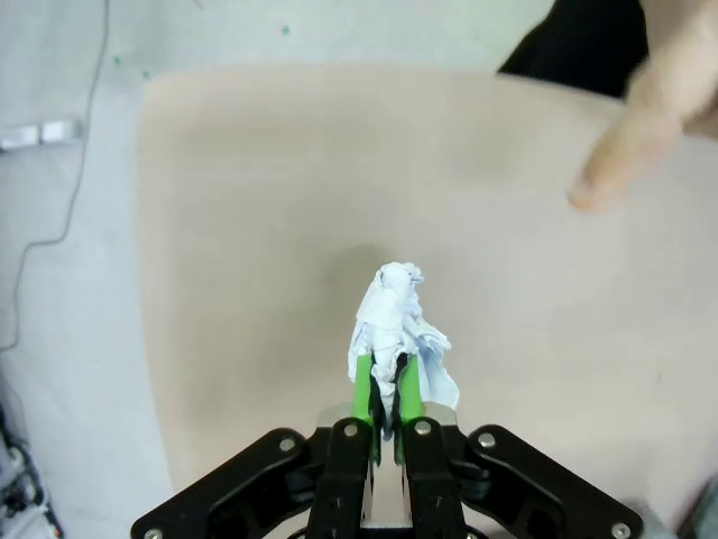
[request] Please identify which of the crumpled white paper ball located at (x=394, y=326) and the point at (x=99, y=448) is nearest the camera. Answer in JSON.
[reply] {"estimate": "crumpled white paper ball located at (x=394, y=326)"}
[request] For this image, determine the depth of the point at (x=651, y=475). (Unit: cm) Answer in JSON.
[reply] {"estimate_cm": 23.2}
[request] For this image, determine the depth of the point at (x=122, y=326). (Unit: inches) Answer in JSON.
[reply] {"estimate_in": 43.2}
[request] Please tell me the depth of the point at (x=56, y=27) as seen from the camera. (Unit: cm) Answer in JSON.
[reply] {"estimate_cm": 92.3}
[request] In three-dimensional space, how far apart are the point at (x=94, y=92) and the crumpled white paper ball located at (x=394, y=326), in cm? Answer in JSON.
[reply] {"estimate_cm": 132.0}
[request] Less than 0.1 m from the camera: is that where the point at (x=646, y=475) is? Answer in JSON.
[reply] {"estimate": false}
